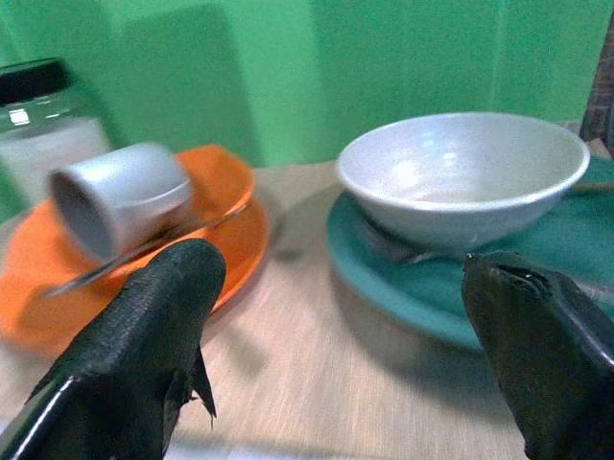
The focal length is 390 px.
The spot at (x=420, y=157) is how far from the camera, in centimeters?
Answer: Estimated at 29.4 centimeters.
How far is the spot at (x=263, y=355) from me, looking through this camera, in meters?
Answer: Roughly 0.220 meters.
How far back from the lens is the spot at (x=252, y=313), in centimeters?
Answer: I'd estimate 24.9 centimeters.
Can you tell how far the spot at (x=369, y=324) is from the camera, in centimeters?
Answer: The camera is 22.4 centimeters from the spot at (x=369, y=324).
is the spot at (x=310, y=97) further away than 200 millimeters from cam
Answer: Yep
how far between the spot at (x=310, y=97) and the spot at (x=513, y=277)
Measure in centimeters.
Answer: Roughly 34.3 centimeters.
